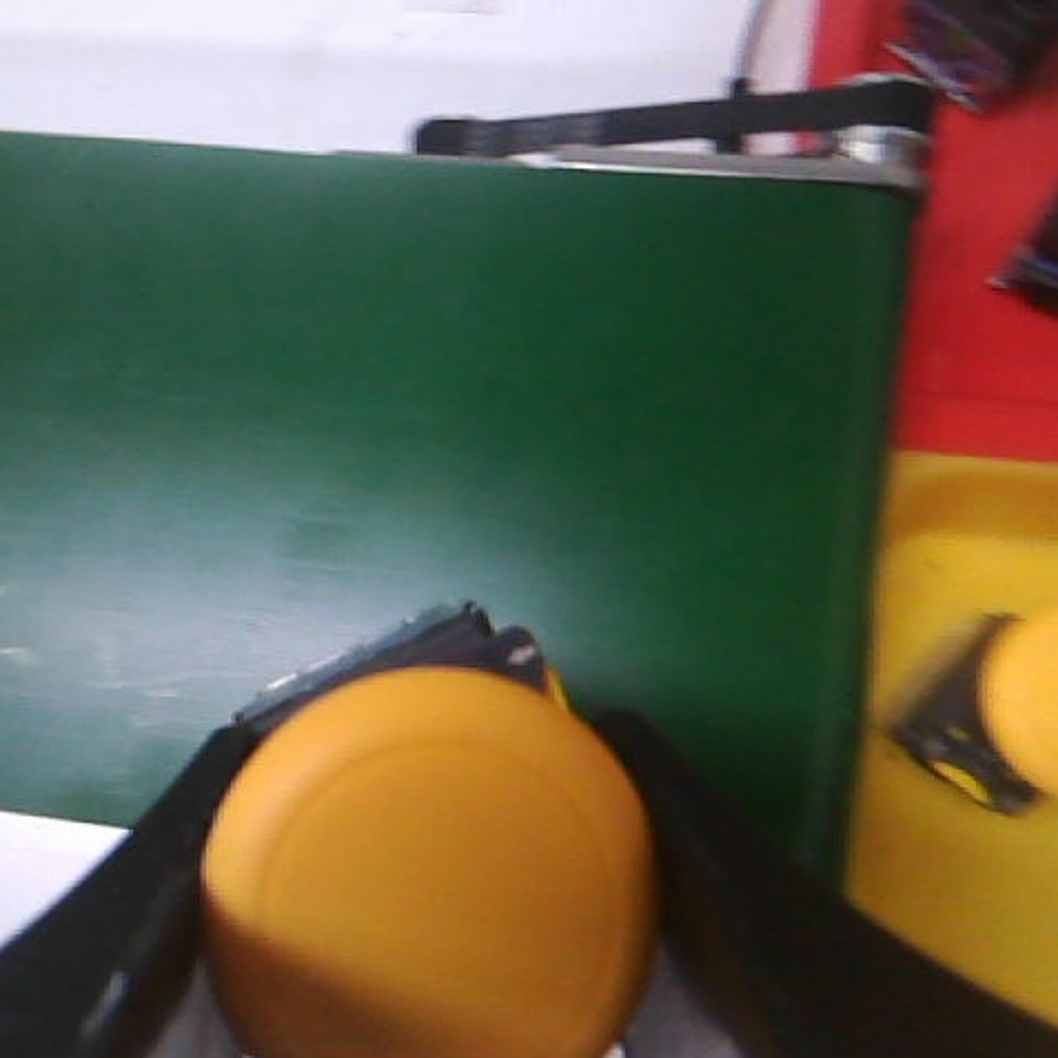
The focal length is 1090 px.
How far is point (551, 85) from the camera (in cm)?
32.2
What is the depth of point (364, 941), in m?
0.08
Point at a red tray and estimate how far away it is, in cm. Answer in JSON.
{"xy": [1003, 378], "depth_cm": 28.4}
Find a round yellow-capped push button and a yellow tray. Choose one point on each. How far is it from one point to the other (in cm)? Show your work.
Round yellow-capped push button: pixel (431, 863), depth ≈ 8.4 cm
Yellow tray: pixel (1023, 899), depth ≈ 25.8 cm
Offset in the image plane ≈ 15.5 cm
Depth offset = 25.8 - 8.4 = 17.4 cm
Straight-line distance = sqrt(offset in the image plane^2 + depth offset^2) = sqrt(15.5^2 + 17.4^2) = 23.3 cm
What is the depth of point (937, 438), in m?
0.25
